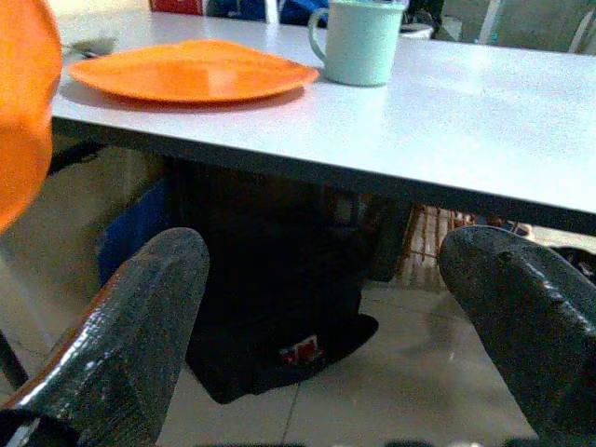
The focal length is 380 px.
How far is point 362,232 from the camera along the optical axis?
105.8cm

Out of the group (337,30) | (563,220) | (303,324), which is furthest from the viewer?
(303,324)

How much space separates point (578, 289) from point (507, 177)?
0.744ft

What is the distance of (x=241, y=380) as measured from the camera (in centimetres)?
84.9

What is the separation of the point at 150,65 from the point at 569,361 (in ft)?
1.55

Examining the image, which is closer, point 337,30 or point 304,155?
point 304,155

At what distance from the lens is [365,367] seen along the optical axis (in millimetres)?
949

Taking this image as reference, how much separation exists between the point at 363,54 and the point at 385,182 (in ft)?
0.71

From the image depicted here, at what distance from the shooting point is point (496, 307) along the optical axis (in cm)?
8.0

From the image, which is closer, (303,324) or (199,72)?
(199,72)

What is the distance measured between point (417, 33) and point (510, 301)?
947mm

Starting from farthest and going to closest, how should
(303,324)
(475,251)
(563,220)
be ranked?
(303,324), (563,220), (475,251)

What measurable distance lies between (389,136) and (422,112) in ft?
0.29

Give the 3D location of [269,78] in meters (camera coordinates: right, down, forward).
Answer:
(-0.030, -0.153, 0.410)

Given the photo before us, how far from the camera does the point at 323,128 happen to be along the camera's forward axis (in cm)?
32.4

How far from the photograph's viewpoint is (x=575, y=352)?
0.199 feet

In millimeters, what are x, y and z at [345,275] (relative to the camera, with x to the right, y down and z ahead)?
(115, 134, 903)

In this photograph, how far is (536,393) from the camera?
0.07 meters

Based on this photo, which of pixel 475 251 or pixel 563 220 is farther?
pixel 563 220

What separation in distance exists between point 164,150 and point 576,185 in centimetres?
30.0

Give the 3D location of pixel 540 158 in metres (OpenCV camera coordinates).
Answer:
(0.196, -0.049, 0.300)

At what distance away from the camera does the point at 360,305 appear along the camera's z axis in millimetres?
1122

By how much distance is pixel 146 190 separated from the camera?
1.02 meters
